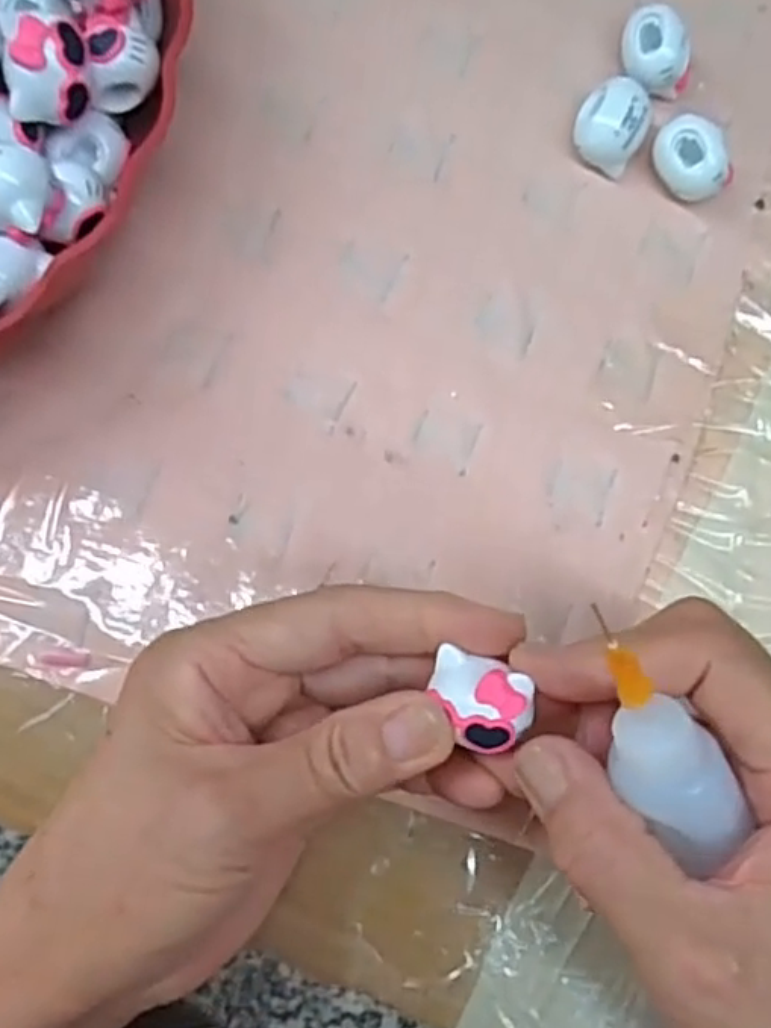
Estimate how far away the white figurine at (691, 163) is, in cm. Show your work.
Edges: (689, 113), (689, 204)
True span ~ 2.9 cm
Span in pixels = 204 - 113 = 91 px
Focal length ~ 920 px
Distance = focal length * true span / span in pixels = 920 * 2.9 / 91 = 29.3 cm
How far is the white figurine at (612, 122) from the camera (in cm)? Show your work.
Edges: (638, 83), (585, 164)
True span ~ 3.1 cm
Span in pixels = sqrt((638 - 585)**2 + (164 - 83)**2) = 97 px
Distance = focal length * true span / span in pixels = 920 * 3.1 / 97 = 29.4 cm
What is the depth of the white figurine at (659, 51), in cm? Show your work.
Edges: (655, 3), (655, 97)
True span ~ 3.1 cm
Span in pixels = 97 - 3 = 94 px
Distance = focal length * true span / span in pixels = 920 * 3.1 / 94 = 30.3 cm
